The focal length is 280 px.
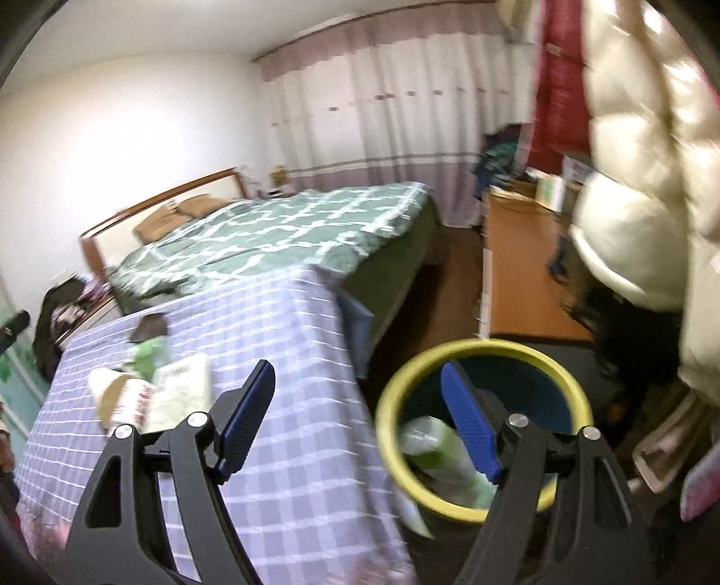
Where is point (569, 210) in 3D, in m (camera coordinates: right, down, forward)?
(1.087, -0.433, 1.065)

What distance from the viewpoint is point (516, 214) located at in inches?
45.25

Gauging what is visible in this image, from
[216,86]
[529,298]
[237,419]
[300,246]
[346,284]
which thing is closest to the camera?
[237,419]

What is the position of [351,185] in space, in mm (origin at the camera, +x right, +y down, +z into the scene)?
(-71, -1228, 2943)

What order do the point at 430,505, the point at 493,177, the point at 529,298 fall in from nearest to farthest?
1. the point at 430,505
2. the point at 529,298
3. the point at 493,177

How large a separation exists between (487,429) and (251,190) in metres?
3.506

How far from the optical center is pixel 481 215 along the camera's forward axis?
251.6 cm

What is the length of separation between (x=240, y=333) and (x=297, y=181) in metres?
3.232

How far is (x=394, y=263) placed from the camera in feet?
4.177

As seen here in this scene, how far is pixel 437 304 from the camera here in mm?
1709

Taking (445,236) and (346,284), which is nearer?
(346,284)

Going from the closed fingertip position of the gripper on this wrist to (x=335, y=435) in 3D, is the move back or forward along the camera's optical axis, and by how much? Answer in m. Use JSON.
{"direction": "forward", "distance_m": 0.078}

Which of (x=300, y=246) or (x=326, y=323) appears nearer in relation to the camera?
(x=326, y=323)

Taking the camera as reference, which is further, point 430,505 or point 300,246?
point 300,246

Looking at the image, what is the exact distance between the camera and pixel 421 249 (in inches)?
65.53

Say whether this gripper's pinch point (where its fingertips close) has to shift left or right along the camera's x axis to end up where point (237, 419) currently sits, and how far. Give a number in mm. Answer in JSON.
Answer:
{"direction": "left", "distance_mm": 39}

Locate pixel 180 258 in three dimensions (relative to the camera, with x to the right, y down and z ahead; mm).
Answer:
(-1089, -219, 1445)

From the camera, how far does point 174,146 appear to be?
2009 mm

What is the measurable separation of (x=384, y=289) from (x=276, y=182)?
9.280ft

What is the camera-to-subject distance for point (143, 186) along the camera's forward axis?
1.815 m

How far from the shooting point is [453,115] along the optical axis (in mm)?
2163

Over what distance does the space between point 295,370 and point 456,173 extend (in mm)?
2706

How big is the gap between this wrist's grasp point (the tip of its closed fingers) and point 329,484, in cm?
11.2

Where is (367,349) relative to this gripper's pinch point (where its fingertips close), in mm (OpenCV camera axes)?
(21, 90, 496)

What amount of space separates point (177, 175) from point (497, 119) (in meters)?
3.196

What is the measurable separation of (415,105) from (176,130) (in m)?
2.426

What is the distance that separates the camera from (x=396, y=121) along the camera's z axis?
242.0 centimetres
